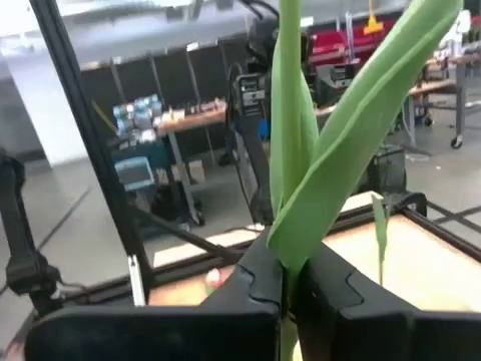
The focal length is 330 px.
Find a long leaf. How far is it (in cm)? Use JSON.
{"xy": [362, 118], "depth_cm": 7.2}
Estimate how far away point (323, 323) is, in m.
0.07
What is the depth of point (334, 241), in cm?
86.7
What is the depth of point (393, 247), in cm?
78.9
